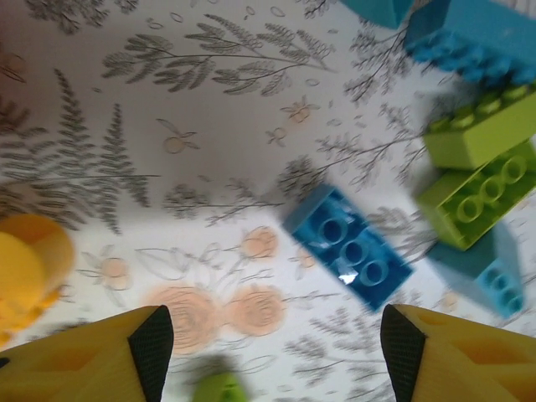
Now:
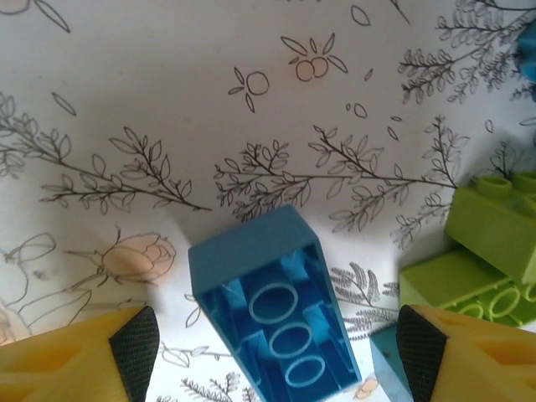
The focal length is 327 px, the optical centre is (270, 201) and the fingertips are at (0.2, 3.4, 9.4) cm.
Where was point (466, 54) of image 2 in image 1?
[377, 69]
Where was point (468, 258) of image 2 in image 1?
[457, 173]
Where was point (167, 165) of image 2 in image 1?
[255, 188]
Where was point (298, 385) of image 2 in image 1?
[374, 284]
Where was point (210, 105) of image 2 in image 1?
[262, 152]
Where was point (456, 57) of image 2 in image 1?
[372, 73]
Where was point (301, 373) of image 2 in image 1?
[373, 274]
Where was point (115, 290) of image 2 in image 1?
[253, 266]
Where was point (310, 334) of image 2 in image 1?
[361, 246]
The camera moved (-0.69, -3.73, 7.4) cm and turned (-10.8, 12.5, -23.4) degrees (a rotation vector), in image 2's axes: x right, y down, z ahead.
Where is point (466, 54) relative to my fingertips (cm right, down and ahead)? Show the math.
Match in image 1: (377, 69)
Lens distortion: small
With the camera's turn undone = (377, 69) rotated by (10.8, -12.5, 23.4) degrees = (365, 46)
Parallax in x = 365 − 466 = -101 px
Pixels from centre = 365 − 270 = 95 px
Depth = (focal length × move right − pixels from centre × move ahead) ÷ parallax = (327 × (-0.69) − 95 × 7.4) ÷ (-101) = (-225.63 − 703) ÷ (-101) = -928.63 ÷ (-101) = 9.2 cm
Right of the camera = (x − centre x) × depth ÷ focal length = (466 − 270) × 9.2 ÷ 327 = 5.5 cm
Down from the camera = (y − centre y) × depth ÷ focal length = (54 − 201) × 9.2 ÷ 327 = -4.1 cm
From the fingertips = (right, down, depth) − fingertips = (5.5, -4.1, 9.2) − (0.2, 3.4, 9.4) = (5.3, -7.5, -0.2) cm
Would the fingertips close on that exact spot? no
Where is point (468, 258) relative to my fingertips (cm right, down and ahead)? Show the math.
Match in image 1: (457, 173)
Lens distortion: small
With the camera's turn undone = (457, 173) rotated by (10.8, -12.5, 23.4) degrees = (383, 174)
Parallax in x = 383 − 468 = -85 px
Pixels from centre = 383 − 270 = 113 px
Depth = (focal length × move right − pixels from centre × move ahead) ÷ parallax = (327 × (-0.69) − 113 × 7.4) ÷ (-85) = (-225.63 − 836.2) ÷ (-85) = -1061.83 ÷ (-85) = 12.5 cm
Right of the camera = (x − centre x) × depth ÷ focal length = (468 − 270) × 12.5 ÷ 327 = 7.6 cm
Down from the camera = (y − centre y) × depth ÷ focal length = (258 − 201) × 12.5 ÷ 327 = 2.2 cm
From the fingertips = (right, down, depth) − fingertips = (7.6, 2.2, 12.5) − (0.2, 3.4, 9.4) = (7.4, -1.2, 3.1) cm
Would the fingertips close on that exact spot? no
